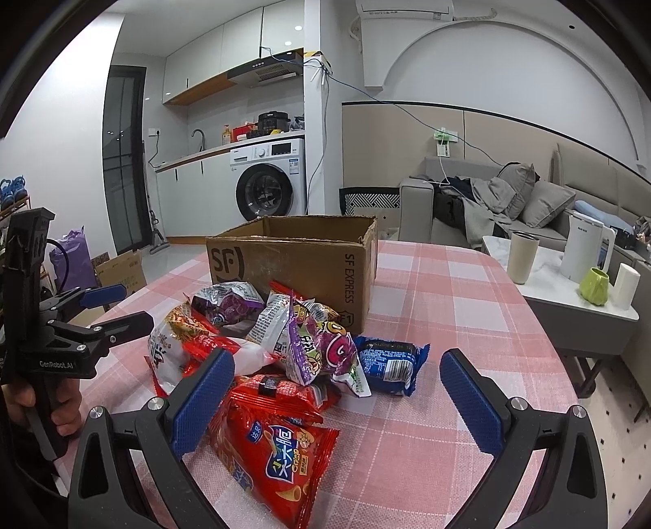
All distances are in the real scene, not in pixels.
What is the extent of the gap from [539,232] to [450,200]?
0.74m

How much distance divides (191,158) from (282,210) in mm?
1329

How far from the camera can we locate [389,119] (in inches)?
79.08

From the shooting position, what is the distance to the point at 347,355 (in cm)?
21.2

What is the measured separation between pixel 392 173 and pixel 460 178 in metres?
0.66

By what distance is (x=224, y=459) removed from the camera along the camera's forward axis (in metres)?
0.13

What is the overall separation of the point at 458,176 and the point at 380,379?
221.3 cm

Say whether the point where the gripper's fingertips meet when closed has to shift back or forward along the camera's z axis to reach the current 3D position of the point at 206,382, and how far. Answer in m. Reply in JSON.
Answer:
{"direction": "back", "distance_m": 0.049}

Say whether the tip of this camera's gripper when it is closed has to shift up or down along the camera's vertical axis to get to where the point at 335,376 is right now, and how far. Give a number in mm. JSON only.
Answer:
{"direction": "down", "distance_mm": 43}

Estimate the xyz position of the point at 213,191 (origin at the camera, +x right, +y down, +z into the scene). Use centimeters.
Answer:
(-125.0, -90.6, 217.5)

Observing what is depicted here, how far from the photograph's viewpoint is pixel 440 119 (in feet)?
6.22

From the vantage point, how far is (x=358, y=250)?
0.26 m

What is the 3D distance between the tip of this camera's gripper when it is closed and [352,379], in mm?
85

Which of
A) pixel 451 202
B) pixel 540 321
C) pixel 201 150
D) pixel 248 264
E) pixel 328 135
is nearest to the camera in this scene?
pixel 248 264

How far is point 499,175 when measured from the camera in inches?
64.23

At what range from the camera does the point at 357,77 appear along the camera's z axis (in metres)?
1.94

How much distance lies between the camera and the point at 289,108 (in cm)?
205.1

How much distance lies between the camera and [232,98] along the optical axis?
2125 millimetres

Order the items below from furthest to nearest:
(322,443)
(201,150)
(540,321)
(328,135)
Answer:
1. (201,150)
2. (328,135)
3. (540,321)
4. (322,443)

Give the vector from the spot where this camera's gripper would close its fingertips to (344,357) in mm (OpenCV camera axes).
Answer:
(5, 29, 80)

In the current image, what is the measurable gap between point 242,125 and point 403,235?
2.16m

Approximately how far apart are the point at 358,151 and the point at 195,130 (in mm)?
2142

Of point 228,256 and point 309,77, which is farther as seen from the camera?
point 309,77

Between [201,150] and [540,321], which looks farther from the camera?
[201,150]

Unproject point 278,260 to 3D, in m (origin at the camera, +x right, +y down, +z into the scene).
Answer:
(-0.071, -0.025, 0.292)

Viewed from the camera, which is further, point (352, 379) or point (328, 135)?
point (328, 135)

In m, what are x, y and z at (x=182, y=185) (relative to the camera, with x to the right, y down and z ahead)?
(-1.735, -1.079, 2.259)
